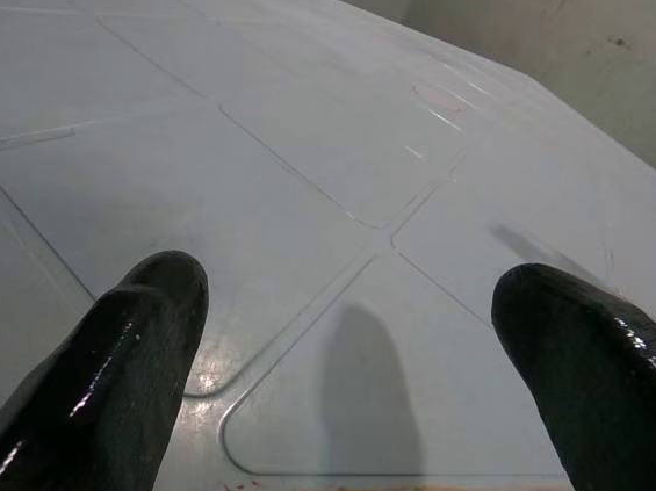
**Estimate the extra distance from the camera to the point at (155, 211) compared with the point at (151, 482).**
7.9 centimeters

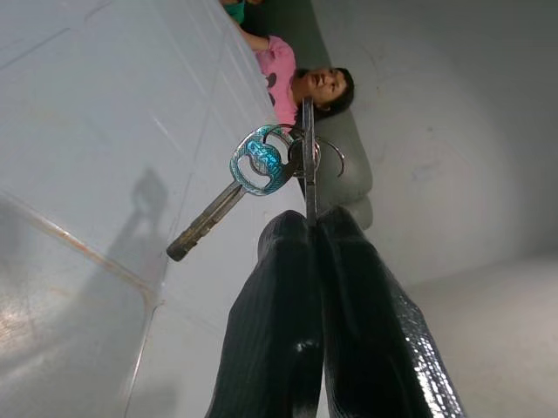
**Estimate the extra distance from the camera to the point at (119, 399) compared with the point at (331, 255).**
5.5 centimeters

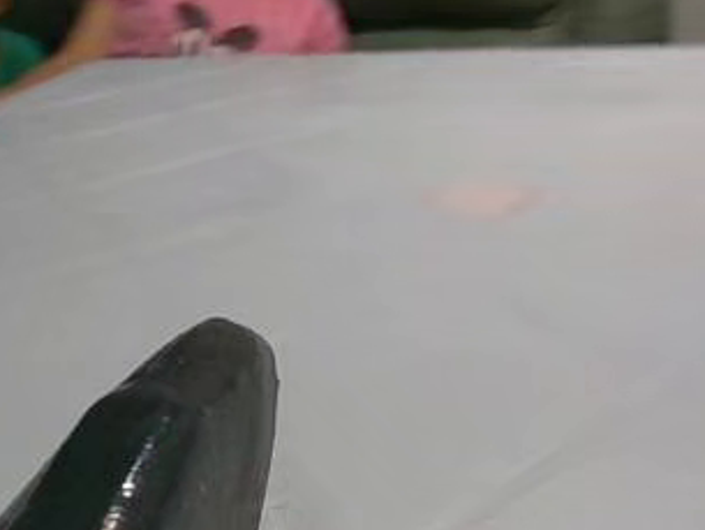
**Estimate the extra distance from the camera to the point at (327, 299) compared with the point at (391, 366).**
4.9 centimeters

